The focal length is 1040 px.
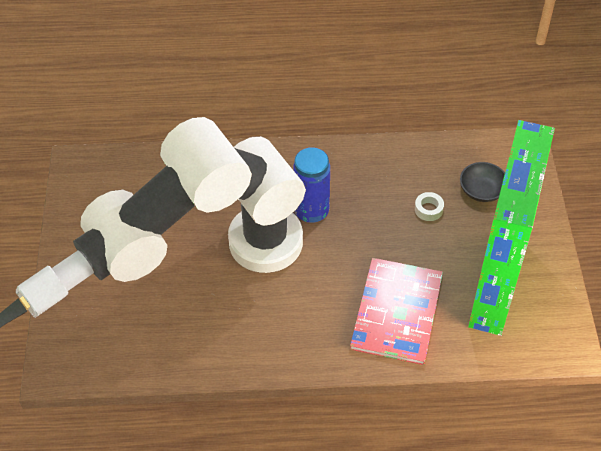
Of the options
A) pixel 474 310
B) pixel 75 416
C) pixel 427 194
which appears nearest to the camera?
pixel 474 310

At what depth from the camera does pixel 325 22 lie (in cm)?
317.5

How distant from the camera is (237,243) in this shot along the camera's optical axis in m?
1.816

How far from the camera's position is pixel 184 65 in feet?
10.075

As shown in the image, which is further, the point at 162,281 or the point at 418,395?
the point at 418,395

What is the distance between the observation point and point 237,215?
1855 mm

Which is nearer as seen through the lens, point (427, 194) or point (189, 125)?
point (189, 125)

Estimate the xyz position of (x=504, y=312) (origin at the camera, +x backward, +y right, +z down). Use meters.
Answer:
(-1.683, 0.330, 0.140)

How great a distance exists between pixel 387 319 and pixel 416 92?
1377mm

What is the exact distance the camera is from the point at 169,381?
1695mm

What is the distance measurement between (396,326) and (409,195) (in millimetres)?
290

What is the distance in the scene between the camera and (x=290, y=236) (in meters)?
1.823

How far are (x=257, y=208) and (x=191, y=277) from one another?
0.741 ft

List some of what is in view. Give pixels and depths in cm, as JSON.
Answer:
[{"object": "box", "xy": [511, 226], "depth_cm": 150.8}]

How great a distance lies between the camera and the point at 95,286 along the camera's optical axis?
71.13 inches

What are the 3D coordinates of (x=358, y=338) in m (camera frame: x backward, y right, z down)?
(-1.726, 0.097, 0.187)

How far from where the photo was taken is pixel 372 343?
1.720 meters

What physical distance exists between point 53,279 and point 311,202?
0.485 metres
